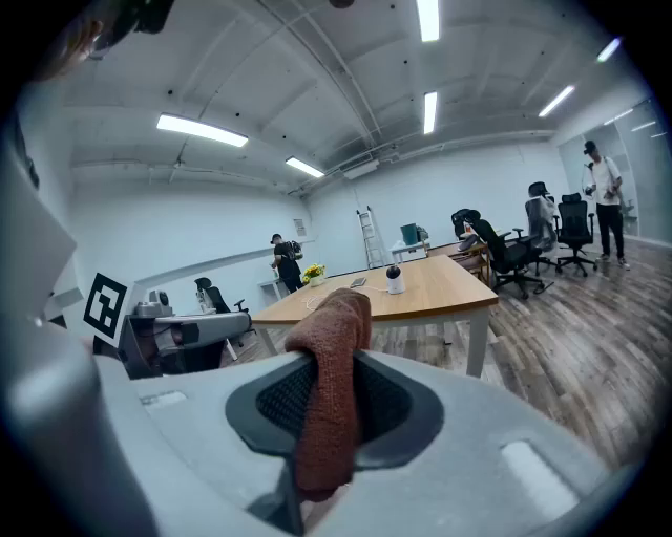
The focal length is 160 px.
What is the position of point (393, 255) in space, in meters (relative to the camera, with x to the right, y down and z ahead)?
(0.794, -0.205, 2.216)

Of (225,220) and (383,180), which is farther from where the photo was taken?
(383,180)

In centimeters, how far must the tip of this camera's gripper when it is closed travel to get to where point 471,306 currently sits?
48.8

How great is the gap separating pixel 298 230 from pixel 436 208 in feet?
12.798

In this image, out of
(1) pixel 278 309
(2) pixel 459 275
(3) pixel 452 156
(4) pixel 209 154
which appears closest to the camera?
(2) pixel 459 275

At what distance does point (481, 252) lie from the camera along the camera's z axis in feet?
4.891

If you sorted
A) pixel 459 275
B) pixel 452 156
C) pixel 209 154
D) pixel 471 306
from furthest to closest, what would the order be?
1. pixel 452 156
2. pixel 209 154
3. pixel 459 275
4. pixel 471 306

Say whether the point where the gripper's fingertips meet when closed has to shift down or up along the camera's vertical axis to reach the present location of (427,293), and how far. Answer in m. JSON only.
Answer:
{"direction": "down", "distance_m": 0.036}

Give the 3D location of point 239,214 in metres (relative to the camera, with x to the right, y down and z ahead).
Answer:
(-2.131, -1.195, 3.006)

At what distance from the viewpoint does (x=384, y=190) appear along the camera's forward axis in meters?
4.100

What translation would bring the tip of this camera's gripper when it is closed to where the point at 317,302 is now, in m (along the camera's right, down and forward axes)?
(-0.105, 0.126, 0.731)

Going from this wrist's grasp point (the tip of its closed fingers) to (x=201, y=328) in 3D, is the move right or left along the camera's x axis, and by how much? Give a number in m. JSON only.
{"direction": "left", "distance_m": 0.131}

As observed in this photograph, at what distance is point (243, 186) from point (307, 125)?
6.453 feet

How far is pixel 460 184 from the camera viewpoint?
3.174 m

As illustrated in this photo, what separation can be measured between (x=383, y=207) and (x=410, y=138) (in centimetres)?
195.1

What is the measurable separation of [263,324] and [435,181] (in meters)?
4.751

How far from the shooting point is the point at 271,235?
3676mm

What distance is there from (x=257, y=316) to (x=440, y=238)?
4391mm

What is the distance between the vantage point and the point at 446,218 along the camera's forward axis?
353.4 cm

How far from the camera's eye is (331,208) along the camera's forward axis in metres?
4.878

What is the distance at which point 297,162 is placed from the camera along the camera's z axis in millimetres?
2616

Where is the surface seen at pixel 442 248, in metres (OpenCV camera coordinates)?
(1.217, -0.252, 1.648)

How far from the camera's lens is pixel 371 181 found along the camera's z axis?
13.816 feet

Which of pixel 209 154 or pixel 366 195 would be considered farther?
pixel 366 195

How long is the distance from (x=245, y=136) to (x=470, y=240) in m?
3.148

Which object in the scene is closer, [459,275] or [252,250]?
[459,275]

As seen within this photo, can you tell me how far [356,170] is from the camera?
3785 millimetres
